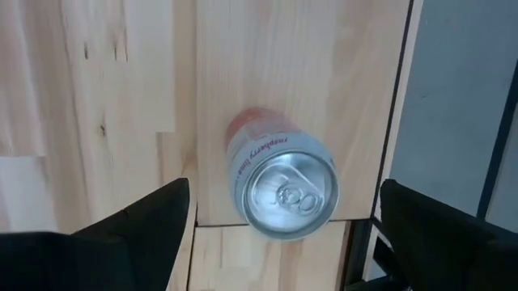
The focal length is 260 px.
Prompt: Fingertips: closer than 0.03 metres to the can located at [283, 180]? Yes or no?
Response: no

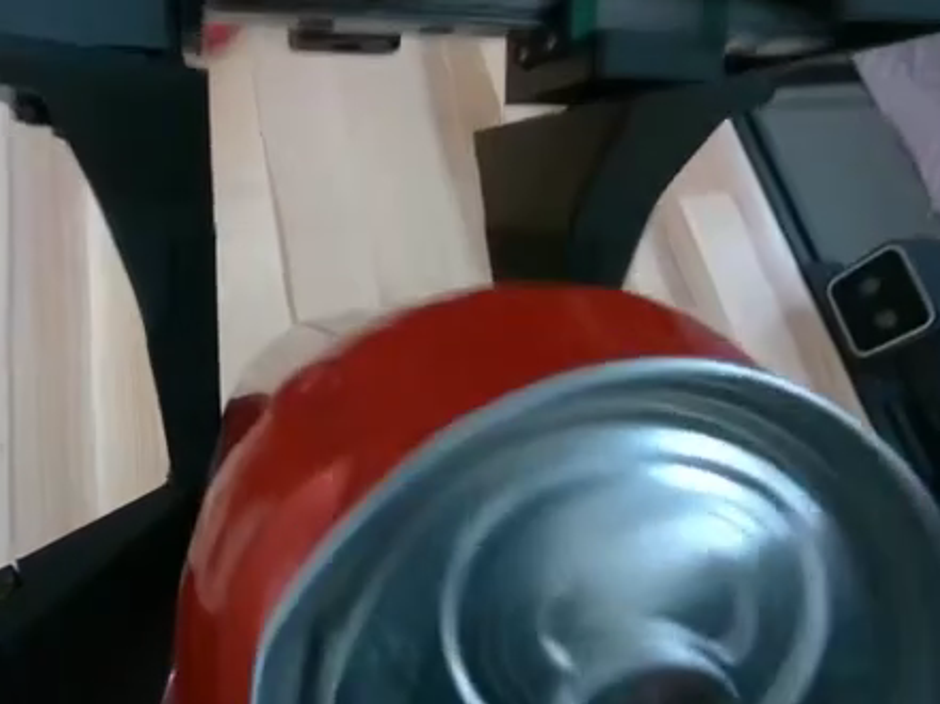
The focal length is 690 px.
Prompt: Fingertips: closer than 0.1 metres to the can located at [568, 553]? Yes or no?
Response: yes

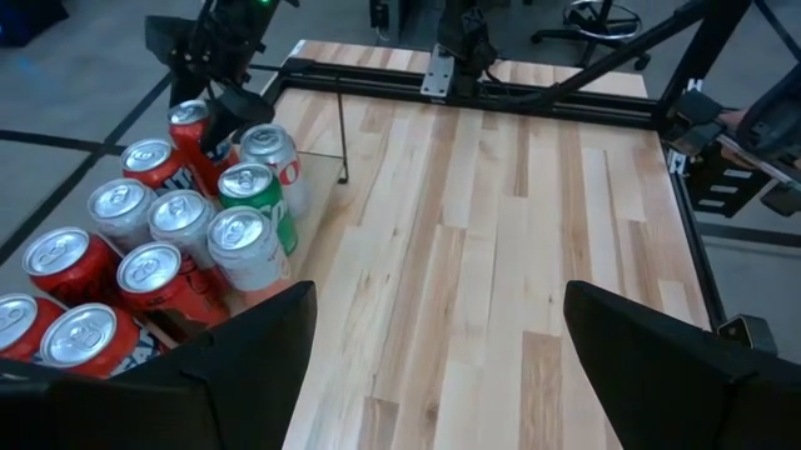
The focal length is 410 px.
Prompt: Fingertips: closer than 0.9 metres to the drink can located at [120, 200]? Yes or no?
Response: yes

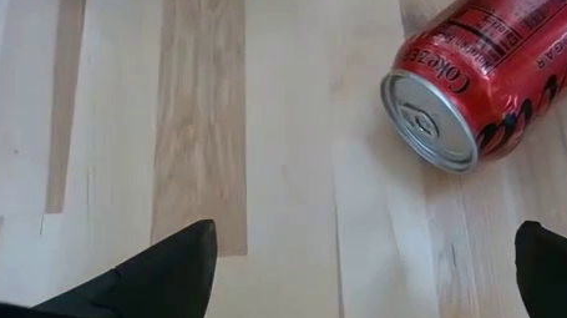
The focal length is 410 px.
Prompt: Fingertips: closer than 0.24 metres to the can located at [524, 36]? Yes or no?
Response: yes

